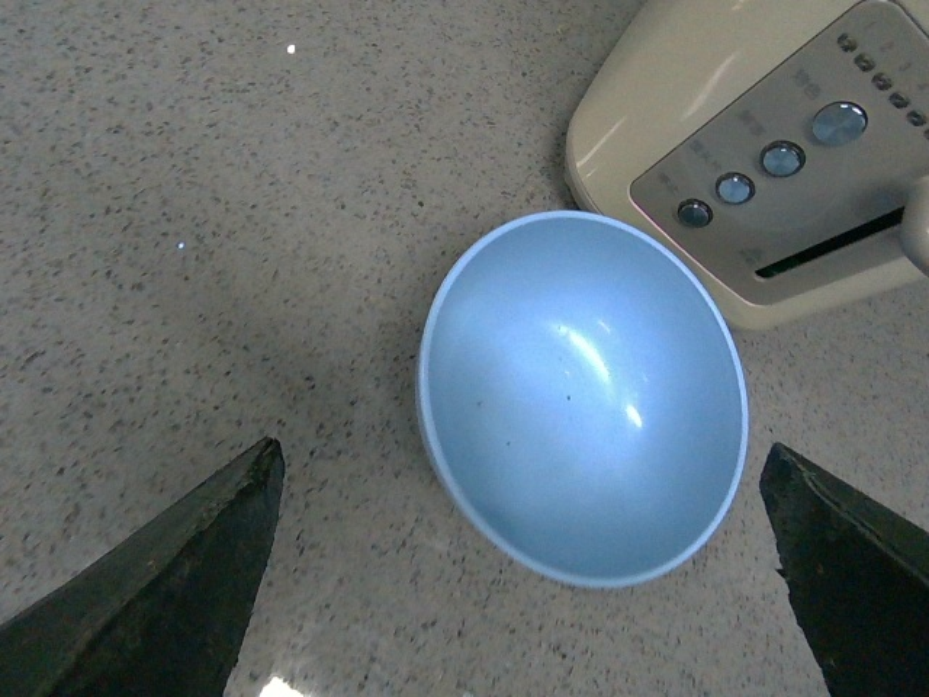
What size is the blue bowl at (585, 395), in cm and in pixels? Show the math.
Physical size ≈ 13.2 cm
Edge pixels: (582, 212), (582, 585)
Size in the image = 585 - 212 = 373 px
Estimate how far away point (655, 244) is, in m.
0.228
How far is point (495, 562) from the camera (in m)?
0.232
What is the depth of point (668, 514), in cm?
22.2
